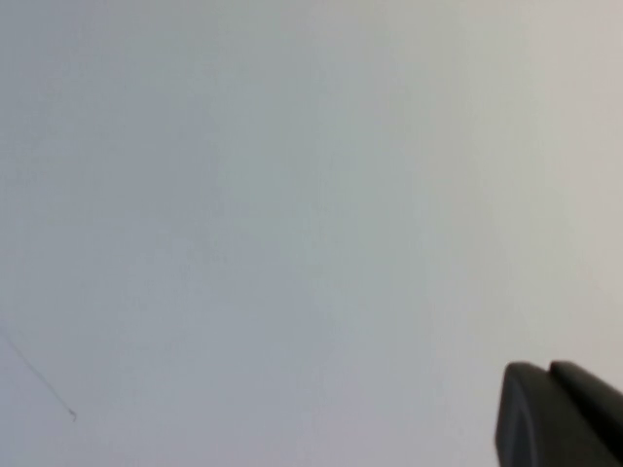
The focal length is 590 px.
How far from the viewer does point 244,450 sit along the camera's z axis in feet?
1.522

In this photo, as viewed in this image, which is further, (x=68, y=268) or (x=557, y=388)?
(x=68, y=268)

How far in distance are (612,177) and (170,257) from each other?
0.335 metres

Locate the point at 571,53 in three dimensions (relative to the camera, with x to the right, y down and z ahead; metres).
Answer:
(0.189, -0.139, 0.429)

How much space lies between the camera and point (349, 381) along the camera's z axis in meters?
0.453

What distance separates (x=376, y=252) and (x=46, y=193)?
268 millimetres

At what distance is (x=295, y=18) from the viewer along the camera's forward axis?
452 millimetres

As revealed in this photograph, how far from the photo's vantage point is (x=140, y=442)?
474 millimetres

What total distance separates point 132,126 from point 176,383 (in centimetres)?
20.6

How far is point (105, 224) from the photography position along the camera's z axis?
472mm

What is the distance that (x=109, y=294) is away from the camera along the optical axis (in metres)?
0.473

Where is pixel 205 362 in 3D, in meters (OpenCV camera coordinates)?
(-0.082, 0.091, 0.465)

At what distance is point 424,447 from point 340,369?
0.085 meters

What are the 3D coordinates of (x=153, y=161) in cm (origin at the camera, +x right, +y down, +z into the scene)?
(-12.3, -6.7, 46.7)

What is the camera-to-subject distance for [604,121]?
0.428 meters

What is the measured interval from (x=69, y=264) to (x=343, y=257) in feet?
0.721

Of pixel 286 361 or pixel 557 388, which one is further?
pixel 286 361

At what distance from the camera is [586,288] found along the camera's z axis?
1.416 ft

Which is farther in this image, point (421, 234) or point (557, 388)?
point (421, 234)

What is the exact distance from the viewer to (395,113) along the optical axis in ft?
1.457

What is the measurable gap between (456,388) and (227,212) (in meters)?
0.219
